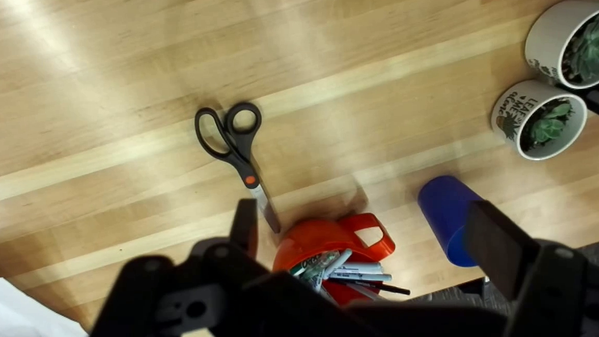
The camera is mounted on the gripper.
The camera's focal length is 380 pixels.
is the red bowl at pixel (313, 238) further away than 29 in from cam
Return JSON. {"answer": false}
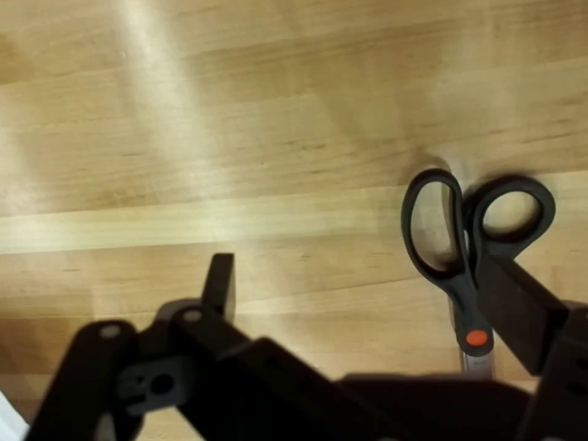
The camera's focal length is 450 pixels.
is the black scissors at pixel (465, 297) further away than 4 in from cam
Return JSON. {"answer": true}
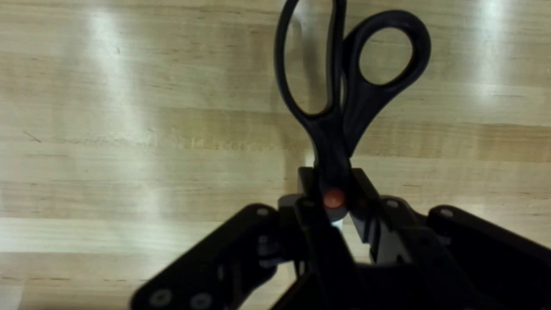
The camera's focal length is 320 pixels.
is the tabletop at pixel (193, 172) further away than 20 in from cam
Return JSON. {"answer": false}
